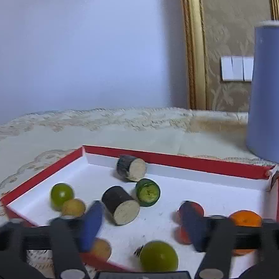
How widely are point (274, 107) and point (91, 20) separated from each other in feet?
2.888

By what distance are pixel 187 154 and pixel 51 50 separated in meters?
0.897

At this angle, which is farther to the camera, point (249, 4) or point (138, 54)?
point (138, 54)

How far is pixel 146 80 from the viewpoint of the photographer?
39.37 inches

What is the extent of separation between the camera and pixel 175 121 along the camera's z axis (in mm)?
593

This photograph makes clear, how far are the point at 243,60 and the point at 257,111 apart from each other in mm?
545

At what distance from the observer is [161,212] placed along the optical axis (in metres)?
0.274

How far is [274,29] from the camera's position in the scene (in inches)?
11.58

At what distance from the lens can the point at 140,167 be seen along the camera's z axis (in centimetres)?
34.0

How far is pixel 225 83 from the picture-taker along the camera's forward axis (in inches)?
33.86

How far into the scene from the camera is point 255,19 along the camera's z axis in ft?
2.460

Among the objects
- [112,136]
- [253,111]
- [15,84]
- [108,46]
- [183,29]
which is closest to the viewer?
[253,111]

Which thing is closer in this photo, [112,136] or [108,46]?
[112,136]

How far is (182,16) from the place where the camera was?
2.877 ft

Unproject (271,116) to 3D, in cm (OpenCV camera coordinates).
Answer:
(21.2, -3.9, 33.8)

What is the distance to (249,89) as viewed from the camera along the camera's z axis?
85.1 centimetres

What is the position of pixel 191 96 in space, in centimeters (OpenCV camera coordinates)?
(19.9, -16.8, 88.9)

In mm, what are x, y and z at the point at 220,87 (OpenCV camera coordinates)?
(315, -203, 869)

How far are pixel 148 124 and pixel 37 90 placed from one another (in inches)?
30.04

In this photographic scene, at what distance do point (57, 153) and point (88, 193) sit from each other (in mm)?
189

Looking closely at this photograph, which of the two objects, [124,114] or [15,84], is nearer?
[124,114]

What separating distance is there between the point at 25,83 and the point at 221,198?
43.96 inches

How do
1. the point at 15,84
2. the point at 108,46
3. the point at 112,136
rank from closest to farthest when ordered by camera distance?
the point at 112,136
the point at 108,46
the point at 15,84
